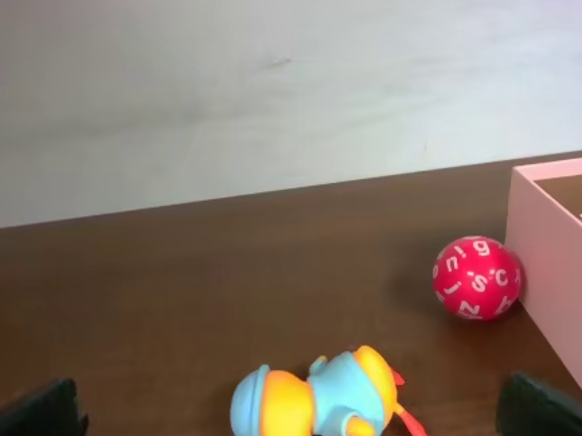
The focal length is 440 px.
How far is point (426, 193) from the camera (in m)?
0.554
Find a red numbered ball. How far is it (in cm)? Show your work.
Pixel: (476, 268)
Opposite edges: (433, 278), (522, 278)
Size in the image = 522 - 433 = 89 px
True size ≈ 6.4 cm
Distance = focal length × true size / size in the image = 440 × 6.4 / 89 = 31.6 cm
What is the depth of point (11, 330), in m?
0.435
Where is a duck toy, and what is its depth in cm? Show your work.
Pixel: (339, 405)
Opposite edges: (230, 420), (397, 394)
Size in the image = √((397 - 230)² + (420 - 394)²) = 169 px
True size ≈ 10.2 cm
Distance = focal length × true size / size in the image = 440 × 10.2 / 169 = 26.6 cm
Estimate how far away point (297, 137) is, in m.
0.604
